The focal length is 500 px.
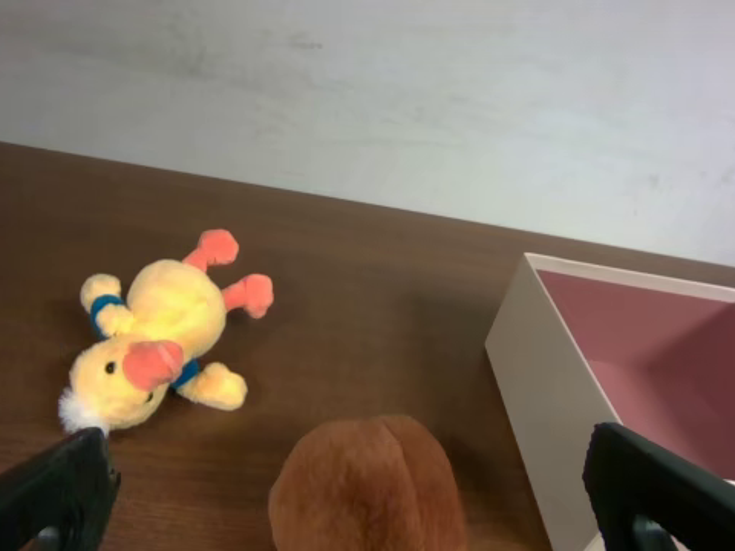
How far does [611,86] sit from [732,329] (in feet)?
1.021

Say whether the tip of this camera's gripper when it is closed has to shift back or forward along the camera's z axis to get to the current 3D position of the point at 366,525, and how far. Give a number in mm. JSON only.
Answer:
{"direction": "forward", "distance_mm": 90}

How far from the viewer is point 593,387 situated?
0.859 ft

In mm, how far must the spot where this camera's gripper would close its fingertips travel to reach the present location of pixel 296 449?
136

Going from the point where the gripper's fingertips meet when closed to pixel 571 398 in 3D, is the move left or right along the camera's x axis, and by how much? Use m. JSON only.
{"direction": "right", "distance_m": 0.117}

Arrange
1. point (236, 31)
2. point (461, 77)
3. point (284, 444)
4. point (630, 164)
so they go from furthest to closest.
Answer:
point (630, 164), point (461, 77), point (236, 31), point (284, 444)

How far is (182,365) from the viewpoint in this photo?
26.9cm

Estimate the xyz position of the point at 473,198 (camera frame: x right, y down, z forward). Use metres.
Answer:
(0.135, -0.098, 0.637)

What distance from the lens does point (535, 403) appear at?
0.320 m

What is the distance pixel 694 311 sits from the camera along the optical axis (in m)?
0.400

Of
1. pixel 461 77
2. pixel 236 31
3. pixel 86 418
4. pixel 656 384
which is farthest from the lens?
pixel 461 77

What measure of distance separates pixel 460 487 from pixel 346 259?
0.258 metres

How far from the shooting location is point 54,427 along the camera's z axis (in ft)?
0.892

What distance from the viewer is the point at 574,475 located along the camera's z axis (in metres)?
0.264

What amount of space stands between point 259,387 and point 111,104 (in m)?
0.416

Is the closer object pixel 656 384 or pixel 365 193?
pixel 656 384

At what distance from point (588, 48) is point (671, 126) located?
0.149 m

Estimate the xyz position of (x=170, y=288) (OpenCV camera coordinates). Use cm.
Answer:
(-11.9, 0.8, 29.8)

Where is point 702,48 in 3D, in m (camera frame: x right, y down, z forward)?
(0.371, -0.252, 0.556)

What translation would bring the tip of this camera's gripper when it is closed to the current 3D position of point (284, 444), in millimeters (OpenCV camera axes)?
(-47, 67, 201)

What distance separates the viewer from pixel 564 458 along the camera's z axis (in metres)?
0.276

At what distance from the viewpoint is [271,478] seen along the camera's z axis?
275mm

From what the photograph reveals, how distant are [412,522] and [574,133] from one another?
0.545 m

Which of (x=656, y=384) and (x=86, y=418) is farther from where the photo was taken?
(x=656, y=384)

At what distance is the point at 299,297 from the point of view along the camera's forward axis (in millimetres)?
428

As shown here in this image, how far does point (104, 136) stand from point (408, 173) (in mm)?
363

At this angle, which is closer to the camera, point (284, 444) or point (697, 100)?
point (284, 444)
